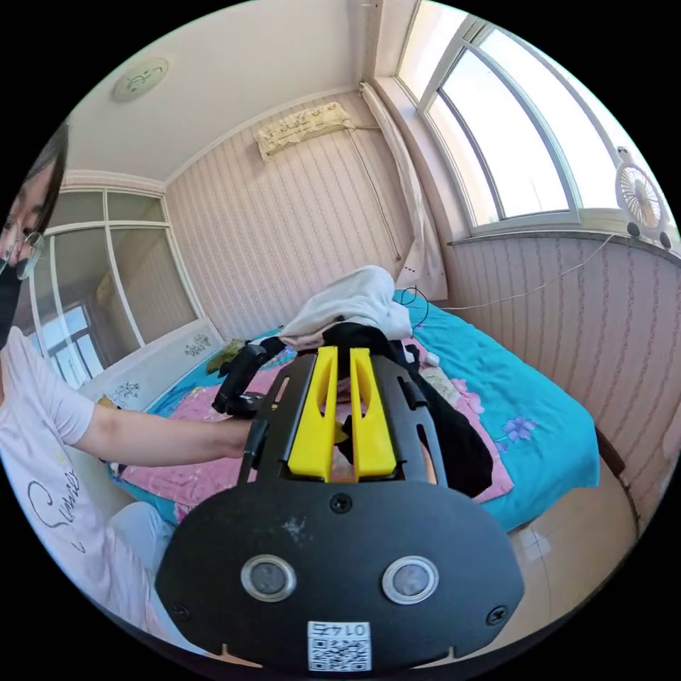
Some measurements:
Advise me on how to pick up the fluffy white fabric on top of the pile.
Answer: Pinch a loose fold firmly and lift it slowly so that the items underneath aren't dragged along.
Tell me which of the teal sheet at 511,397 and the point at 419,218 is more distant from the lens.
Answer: the point at 419,218
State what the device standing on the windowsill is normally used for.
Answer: Blowing air to cool people
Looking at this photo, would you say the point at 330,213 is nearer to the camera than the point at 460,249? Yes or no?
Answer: no
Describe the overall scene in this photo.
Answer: A fisheye view shows a bedroom with striped wallpaper, a large window and a bed with clothes and fabric piled on it. A black gripper with yellow fingers fills the foreground. A person wearing glasses and a printed top is at the left, with an arm reaching toward the gripper.
